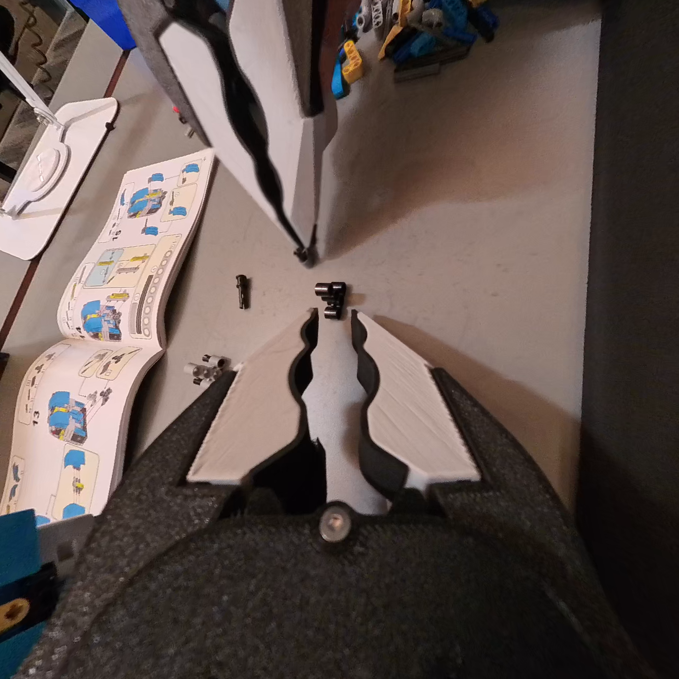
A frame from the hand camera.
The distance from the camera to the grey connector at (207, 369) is 0.183 m.
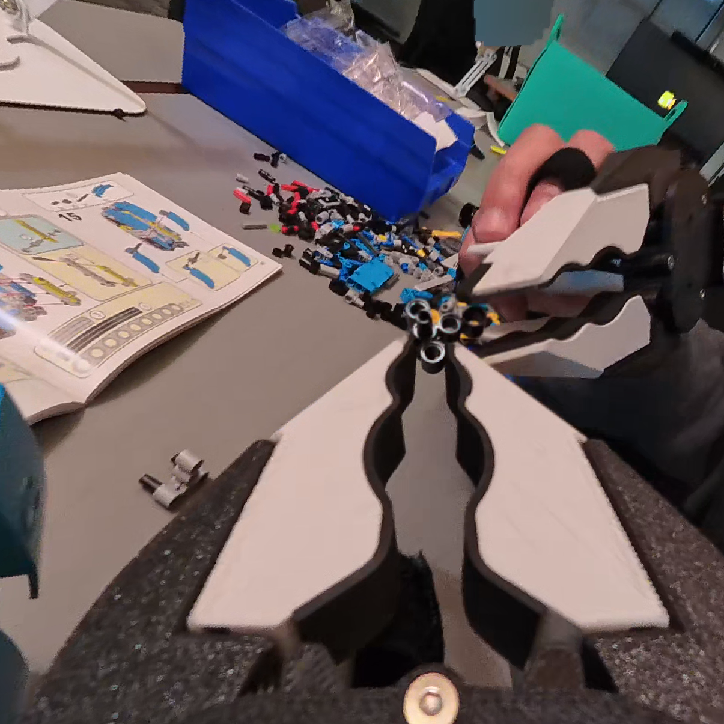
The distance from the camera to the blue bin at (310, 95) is 0.509 m.
